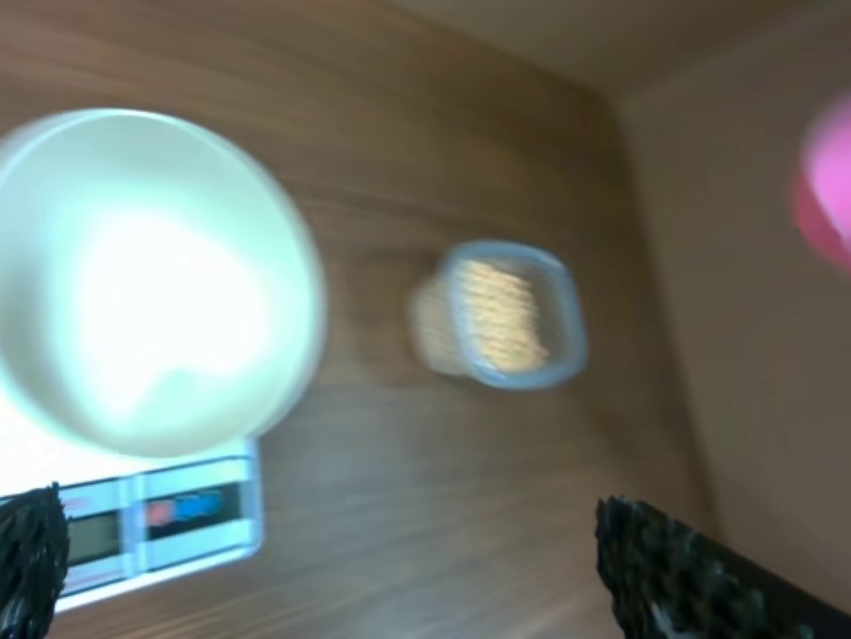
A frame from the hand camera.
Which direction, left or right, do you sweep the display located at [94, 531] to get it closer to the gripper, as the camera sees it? Right
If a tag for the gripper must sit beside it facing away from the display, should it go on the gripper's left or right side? Right
